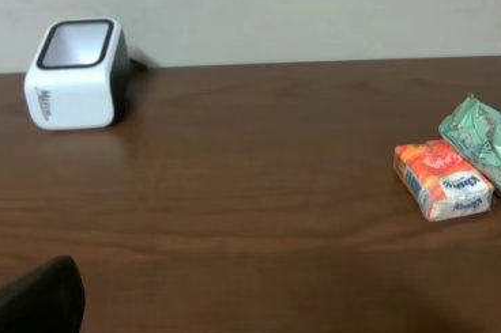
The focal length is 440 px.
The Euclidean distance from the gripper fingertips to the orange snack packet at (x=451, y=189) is 10.8 in.
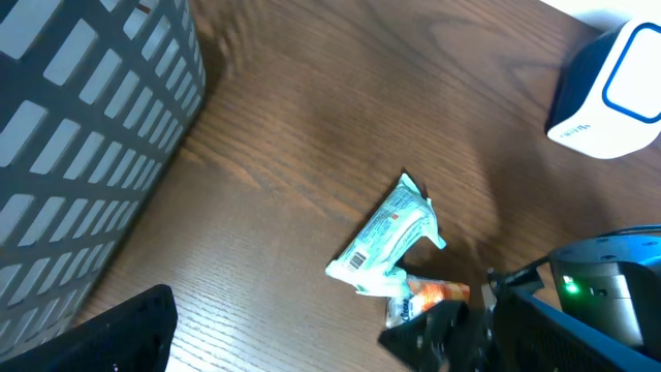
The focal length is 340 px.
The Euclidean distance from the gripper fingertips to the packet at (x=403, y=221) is 9.0 in.
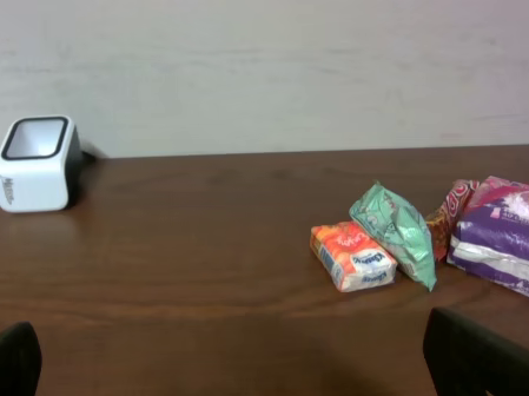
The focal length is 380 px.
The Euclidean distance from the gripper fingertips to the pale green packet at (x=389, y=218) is 12.3 in.
